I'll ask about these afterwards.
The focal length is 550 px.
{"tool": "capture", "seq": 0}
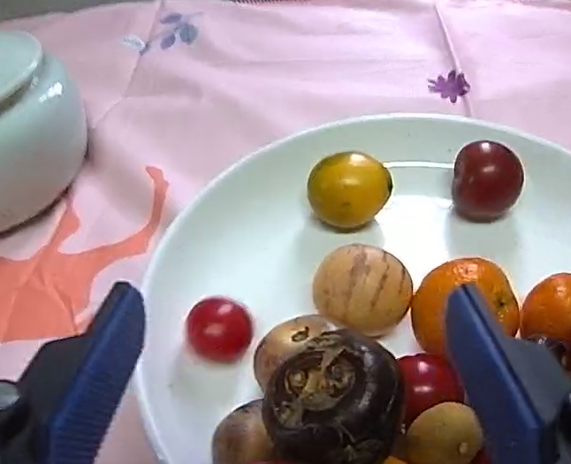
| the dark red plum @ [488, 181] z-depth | 257 millimeters |
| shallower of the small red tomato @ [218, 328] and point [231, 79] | The small red tomato @ [218, 328] |
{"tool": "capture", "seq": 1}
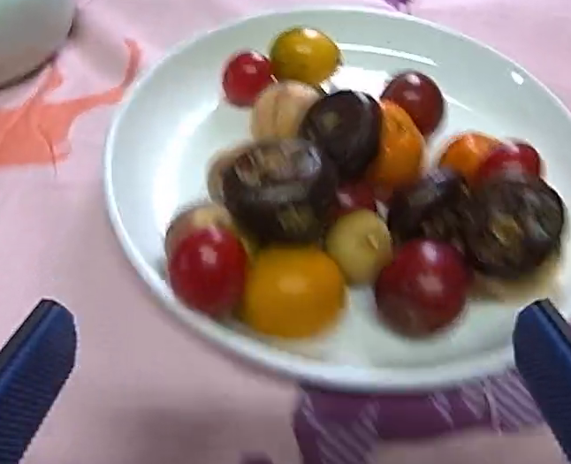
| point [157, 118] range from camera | 278 millimeters |
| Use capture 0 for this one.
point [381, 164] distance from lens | 267 millimeters |
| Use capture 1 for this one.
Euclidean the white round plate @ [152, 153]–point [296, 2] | 186 millimeters |
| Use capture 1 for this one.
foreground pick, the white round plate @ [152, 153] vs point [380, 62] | The white round plate @ [152, 153] |
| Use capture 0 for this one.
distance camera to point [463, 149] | 268 millimeters |
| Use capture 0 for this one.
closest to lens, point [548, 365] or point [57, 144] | Point [548, 365] |
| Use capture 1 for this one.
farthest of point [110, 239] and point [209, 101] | Point [209, 101] |
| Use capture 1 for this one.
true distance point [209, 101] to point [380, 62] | 114 millimeters |
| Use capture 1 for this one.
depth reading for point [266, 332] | 201 millimeters |
